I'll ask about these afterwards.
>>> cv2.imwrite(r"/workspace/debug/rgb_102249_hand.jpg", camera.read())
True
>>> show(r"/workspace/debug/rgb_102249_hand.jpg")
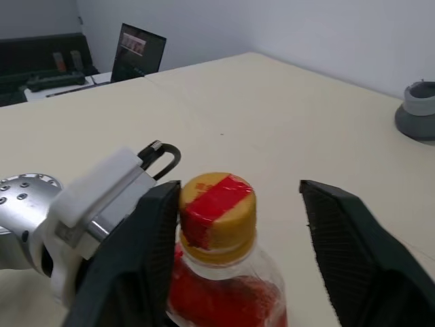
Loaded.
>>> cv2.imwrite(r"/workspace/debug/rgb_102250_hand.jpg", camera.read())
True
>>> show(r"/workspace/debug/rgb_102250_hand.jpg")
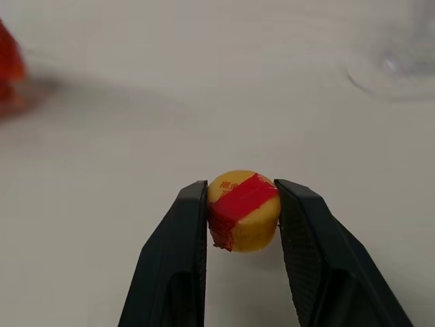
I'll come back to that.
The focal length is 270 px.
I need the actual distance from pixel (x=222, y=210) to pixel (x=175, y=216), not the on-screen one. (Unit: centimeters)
1.9 cm
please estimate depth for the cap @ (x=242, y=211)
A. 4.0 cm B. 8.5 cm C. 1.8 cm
B
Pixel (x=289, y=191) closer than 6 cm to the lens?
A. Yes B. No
B
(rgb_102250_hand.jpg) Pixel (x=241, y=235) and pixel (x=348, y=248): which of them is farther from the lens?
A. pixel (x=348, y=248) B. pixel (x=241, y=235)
B
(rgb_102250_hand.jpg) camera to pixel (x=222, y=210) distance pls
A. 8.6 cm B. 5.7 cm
A
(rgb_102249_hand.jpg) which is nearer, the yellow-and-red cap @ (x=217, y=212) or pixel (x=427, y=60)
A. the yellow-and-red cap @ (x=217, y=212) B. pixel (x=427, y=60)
A
